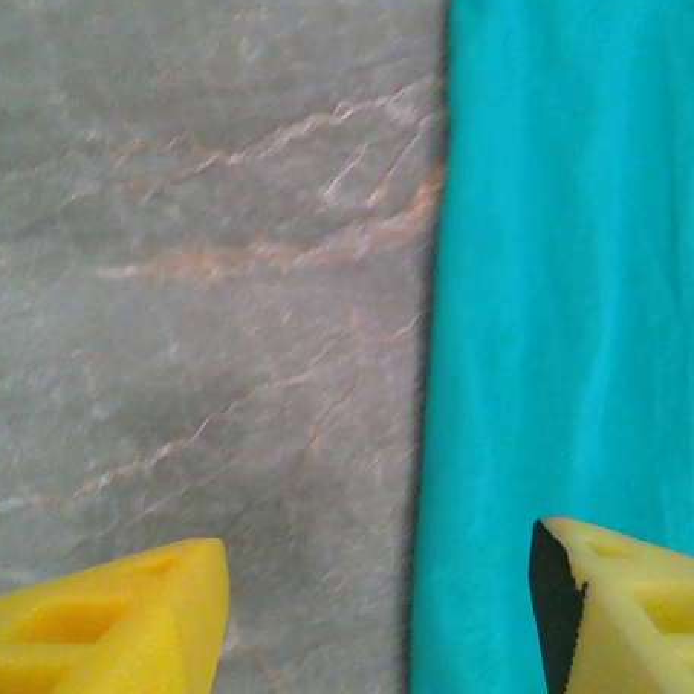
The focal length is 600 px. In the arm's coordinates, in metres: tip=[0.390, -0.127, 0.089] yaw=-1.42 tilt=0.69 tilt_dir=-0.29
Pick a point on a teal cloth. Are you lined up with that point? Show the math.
Teal cloth: at (647, 373)
Where the gripper would land if lowered vertically: (290, 500)
Gap right in the picture ≈ 0.114 m
Gap up in the picture ≈ 0.035 m
Picture right, in the arm's axes = (cos(yaw), sin(yaw)) = (cos(-1.42), sin(-1.42)) = (0.150, -0.989)
Picture up, in the arm's axes = (-sin(yaw), cos(yaw)) = (0.989, 0.150)
Move = gap right * picture right + gap up * picture up = 0.114 * (0.150, -0.989) + 0.035 * (0.989, 0.150) = (0.052, -0.107) m
New position = tip + move = (0.390, -0.127) + (0.052, -0.107) = (0.442, -0.234) m
Length of the move = sqrt(0.052^2 + (-0.107)^2) = 0.119 m
Lined up (within 0.02 m)? 0.119 >= 0.02, so no
